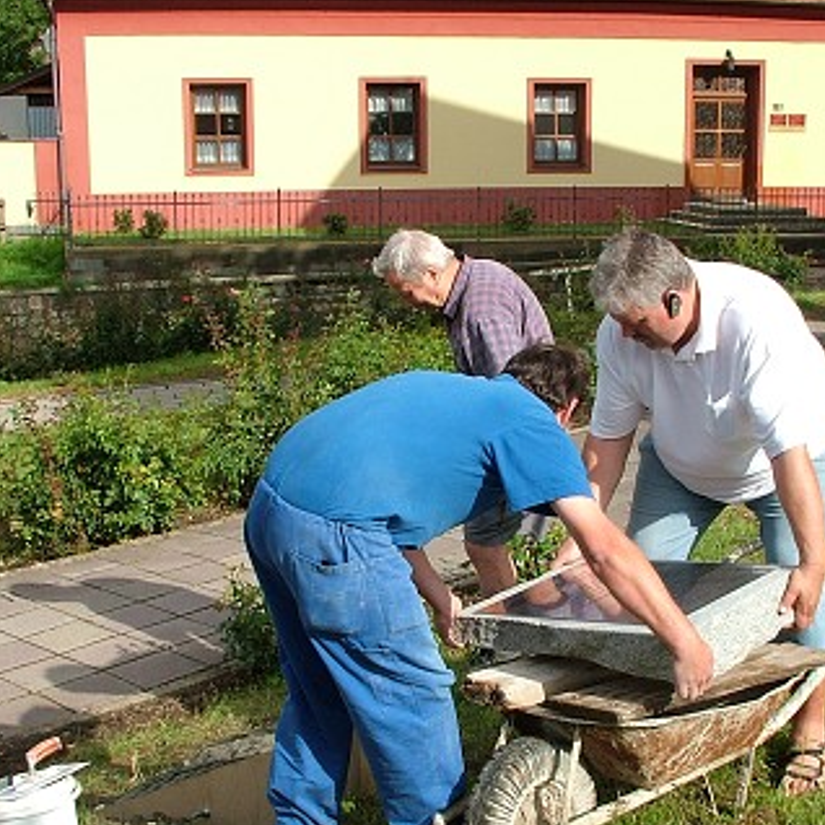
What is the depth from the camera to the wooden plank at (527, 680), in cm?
394.0
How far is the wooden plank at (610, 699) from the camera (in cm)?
385.5
